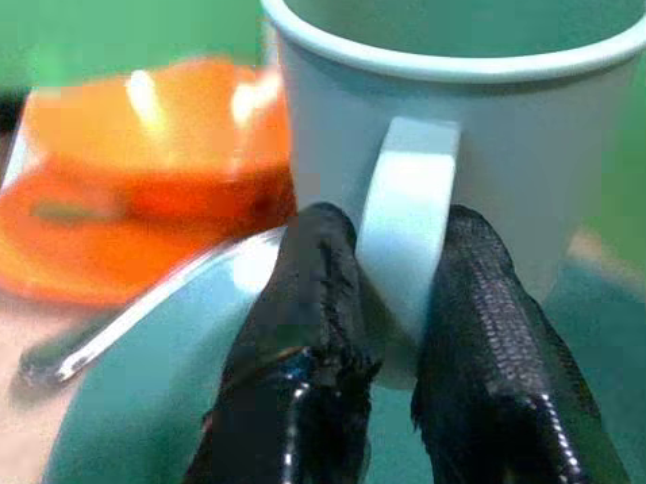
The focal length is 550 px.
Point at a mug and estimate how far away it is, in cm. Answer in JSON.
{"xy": [420, 11], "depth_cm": 15.1}
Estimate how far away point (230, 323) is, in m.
0.214
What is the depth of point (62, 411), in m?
0.197
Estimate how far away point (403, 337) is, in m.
0.077
